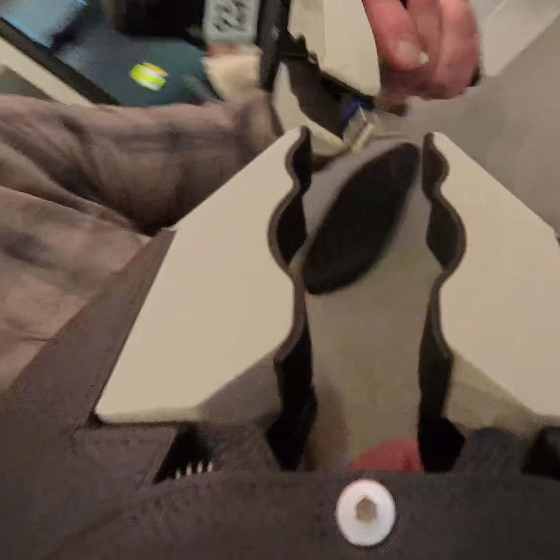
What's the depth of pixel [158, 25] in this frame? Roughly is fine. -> 10 inches
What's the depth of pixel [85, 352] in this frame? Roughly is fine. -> 3 inches
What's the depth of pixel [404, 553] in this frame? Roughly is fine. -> 2 inches
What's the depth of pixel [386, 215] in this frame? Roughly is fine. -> 17 inches
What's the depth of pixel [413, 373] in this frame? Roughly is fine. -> 12 inches
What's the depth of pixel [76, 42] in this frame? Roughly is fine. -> 140 inches
